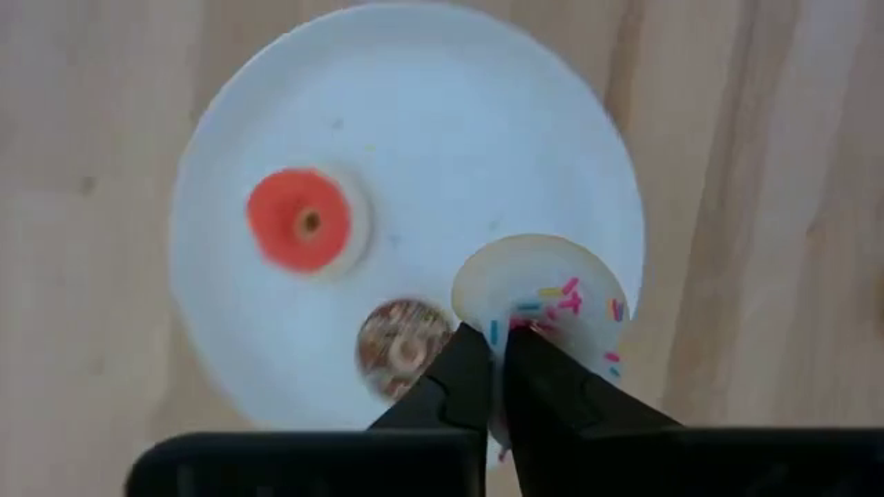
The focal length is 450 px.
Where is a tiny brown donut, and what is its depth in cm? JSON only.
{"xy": [401, 344], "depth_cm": 20.3}
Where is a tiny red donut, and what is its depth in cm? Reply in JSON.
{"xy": [308, 220], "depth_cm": 19.1}
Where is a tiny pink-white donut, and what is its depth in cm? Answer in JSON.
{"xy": [553, 282], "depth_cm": 9.9}
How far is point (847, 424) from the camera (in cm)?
19.7
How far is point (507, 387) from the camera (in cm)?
9.0
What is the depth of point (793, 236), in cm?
19.4
